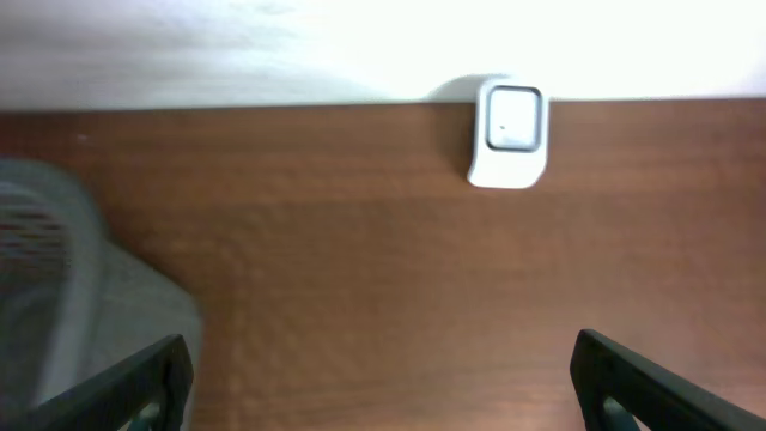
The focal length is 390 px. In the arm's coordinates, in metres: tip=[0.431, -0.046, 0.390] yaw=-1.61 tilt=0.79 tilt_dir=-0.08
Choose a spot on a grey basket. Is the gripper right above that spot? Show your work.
Grey basket: pixel (89, 304)
Where the gripper would land: (366, 350)
Gap right in the image ≈ -0.156 m
Gap up in the image ≈ 0.022 m
Image right, in the arm's axes = (cos(yaw), sin(yaw)) = (cos(-1.61), sin(-1.61)) = (-0.039, -0.999)
Image up, in the arm's axes = (-sin(yaw), cos(yaw)) = (0.999, -0.039)
Move = gap right × image right + gap up × image up = -0.156 × (-0.039, -0.999) + 0.022 × (0.999, -0.039) = (0.028, 0.155) m
Goal = tip + move = (0.431, -0.046) + (0.028, 0.155) = (0.459, 0.109) m
Length of the move = √(0.028² + 0.155²) = 0.158 m
Lined up (within 0.02 m)? 0.158 ≥ 0.02, so no
